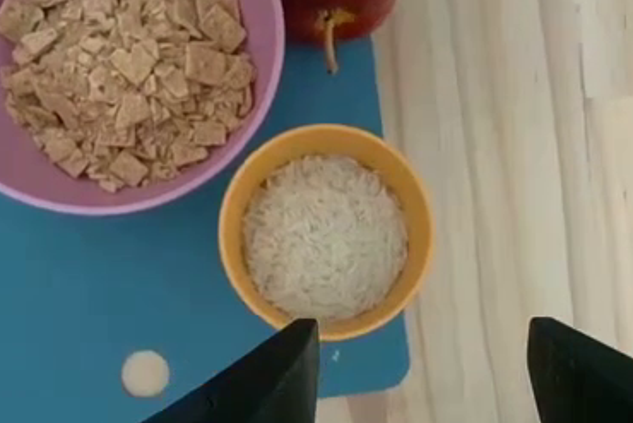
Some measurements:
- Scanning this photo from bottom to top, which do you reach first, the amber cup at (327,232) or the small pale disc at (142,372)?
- The small pale disc.
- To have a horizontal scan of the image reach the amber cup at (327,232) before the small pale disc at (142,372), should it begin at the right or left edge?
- Right.
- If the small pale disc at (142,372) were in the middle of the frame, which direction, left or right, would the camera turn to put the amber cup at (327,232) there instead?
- Right.
